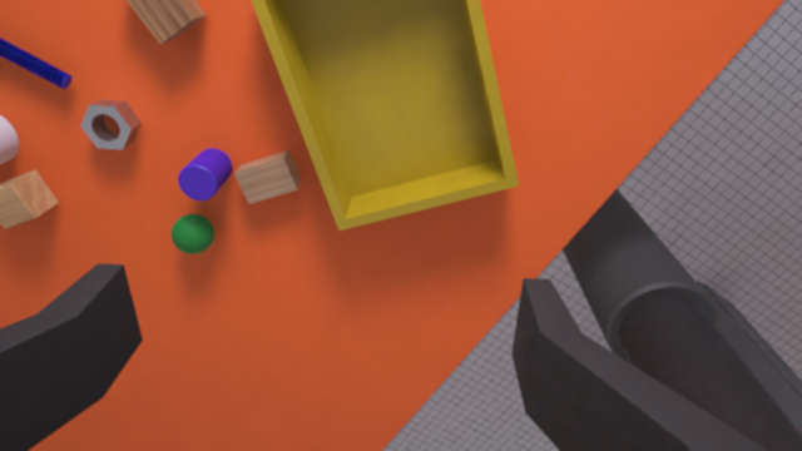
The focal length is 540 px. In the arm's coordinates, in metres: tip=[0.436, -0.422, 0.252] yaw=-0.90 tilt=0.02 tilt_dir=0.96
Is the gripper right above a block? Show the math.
Block: pixel (268, 177)
Going straight down, the gripper lands at: (389, 66)
Gap right in the picture ≈ -0.088 m
Gap up in the picture ≈ -0.081 m
Picture right, in the arm's axes = (cos(yaw), sin(yaw)) = (cos(-0.90), sin(-0.90)) = (0.622, -0.783)
Picture up, in the arm's axes = (-sin(yaw), cos(yaw)) = (0.783, 0.622)
Move = gap right · picture right + gap up · picture up = -0.088 · (0.622, -0.783) + (-0.081) · (0.783, 0.622) = (-0.118, 0.019) m
Target = tip + move = (0.436, -0.422) + (-0.118, 0.019) = (0.318, -0.403) m
Distance to move = √((-0.118)² + 0.019²) = 0.120 m
Lined up (within 0.02 m)? 0.120 ≥ 0.02, so no
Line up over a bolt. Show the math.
Bolt: pixel (34, 64)
Going straight down, the gripper lands at: (389, 66)
Gap right in the picture ≈ -0.248 m
Gap up in the picture ≈ -0.004 m
Picture right, in the arm's axes = (cos(yaw), sin(yaw)) = (cos(-0.90), sin(-0.90)) = (0.622, -0.783)
Picture up, in the arm's axes = (-sin(yaw), cos(yaw)) = (0.783, 0.622)
Move = gap right · picture right + gap up · picture up = -0.248 · (0.622, -0.783) + (-0.004) · (0.783, 0.622) = (-0.157, 0.192) m
Target = tip + move = (0.436, -0.422) + (-0.157, 0.192) = (0.279, -0.230) m
Distance to move = √((-0.157)² + 0.192²) = 0.248 m
Lined up before the move (within 0.02 m)? 0.248 ≥ 0.02, so no
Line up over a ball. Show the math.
Ball: pixel (192, 233)
Going straight down, the gripper lands at: (389, 66)
Gap right in the picture ≈ -0.149 m
Gap up in the picture ≈ -0.125 m
Picture right, in the arm's axes = (cos(yaw), sin(yaw)) = (cos(-0.90), sin(-0.90)) = (0.622, -0.783)
Picture up, in the arm's axes = (-sin(yaw), cos(yaw)) = (0.783, 0.622)
Move = gap right · picture right + gap up · picture up = -0.149 · (0.622, -0.783) + (-0.125) · (0.783, 0.622) = (-0.191, 0.039) m
Target = tip + move = (0.436, -0.422) + (-0.191, 0.039) = (0.245, -0.383) m
Distance to move = √((-0.191)² + 0.039²) = 0.195 m
Lined up before the move (within 0.02 m)? 0.195 ≥ 0.02, so no
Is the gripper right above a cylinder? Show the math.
Cylinder: pixel (206, 174)
Going straight down, the gripper lands at: (389, 66)
Gap right in the picture ≈ -0.128 m
Gap up in the picture ≈ -0.072 m
Picture right, in the arm's axes = (cos(yaw), sin(yaw)) = (cos(-0.90), sin(-0.90)) = (0.622, -0.783)
Picture up, in the arm's axes = (-sin(yaw), cos(yaw)) = (0.783, 0.622)
Move = gap right · picture right + gap up · picture up = -0.128 · (0.622, -0.783) + (-0.072) · (0.783, 0.622) = (-0.136, 0.055) m
Target = tip + move = (0.436, -0.422) + (-0.136, 0.055) = (0.300, -0.367) m
Distance to move = √((-0.136)² + 0.055²) = 0.147 m
Lined up (within 0.02 m)? 0.147 ≥ 0.02, so no
